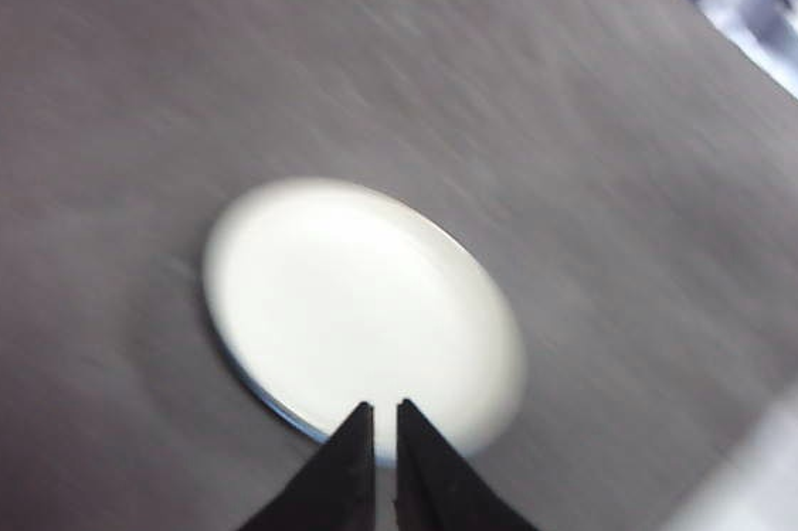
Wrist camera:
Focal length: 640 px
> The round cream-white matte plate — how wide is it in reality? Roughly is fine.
It measures about 249 millimeters.
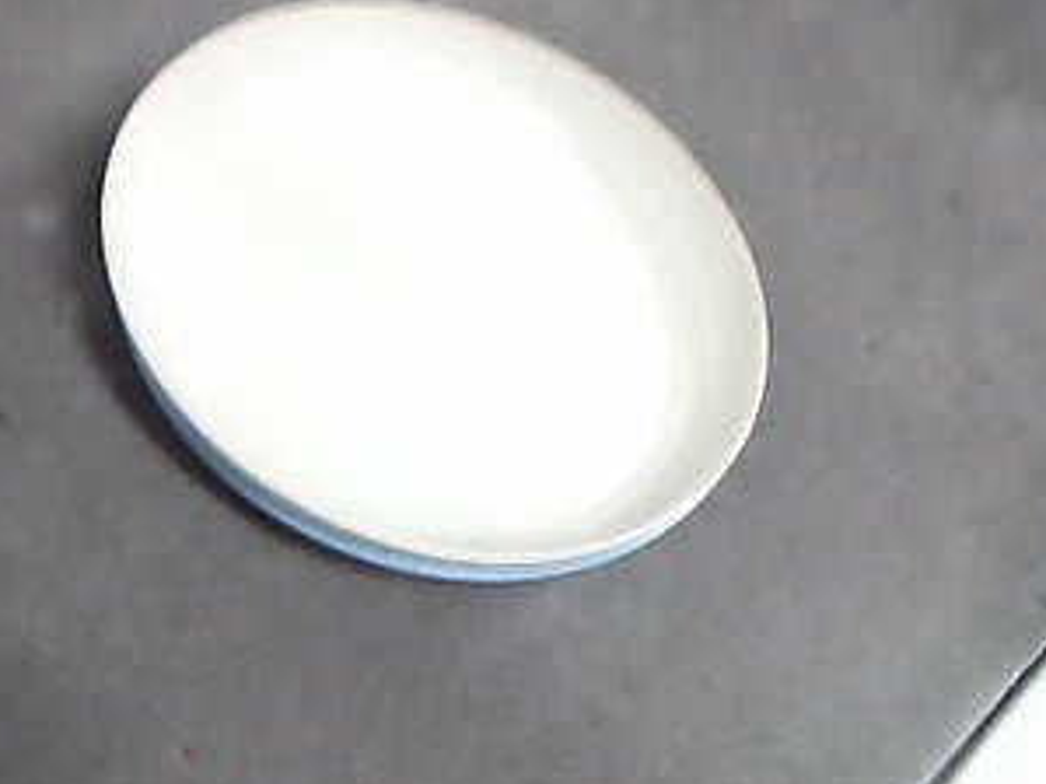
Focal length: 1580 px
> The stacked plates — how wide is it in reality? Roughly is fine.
It measures about 207 millimeters.
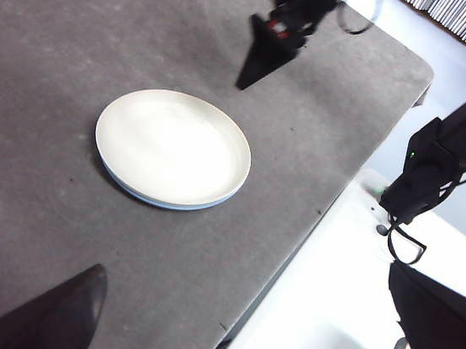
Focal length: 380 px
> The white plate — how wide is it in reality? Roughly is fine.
It measures about 207 millimeters.
